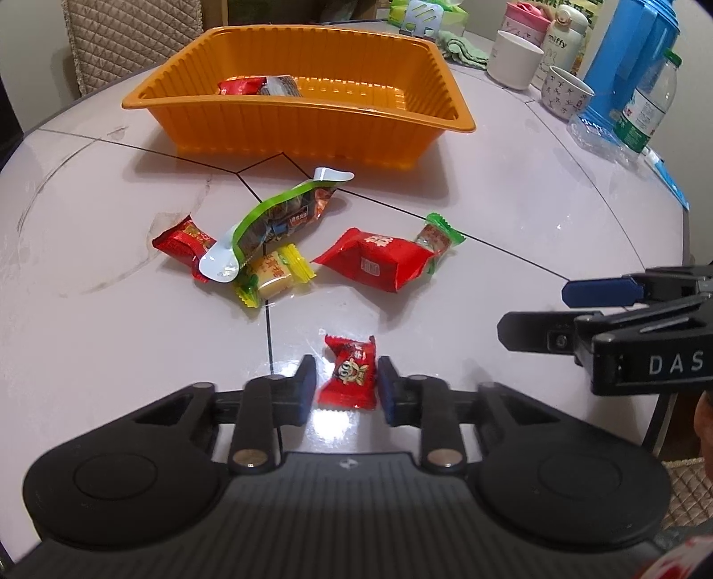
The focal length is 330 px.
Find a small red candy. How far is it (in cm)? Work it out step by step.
Location: (350, 386)
Endpoints: (346, 407), (347, 338)
Size in the image = √((347 - 346)² + (407 - 338)²) = 69 px
True size ≈ 3.4 cm
Distance = focal length · true size / size in the image = 330 · 3.4 / 69 = 16.3 cm
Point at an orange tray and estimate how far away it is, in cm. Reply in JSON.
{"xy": [379, 97], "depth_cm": 33.4}
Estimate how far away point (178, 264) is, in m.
0.200
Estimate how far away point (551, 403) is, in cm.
17.7
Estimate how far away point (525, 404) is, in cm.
7.9
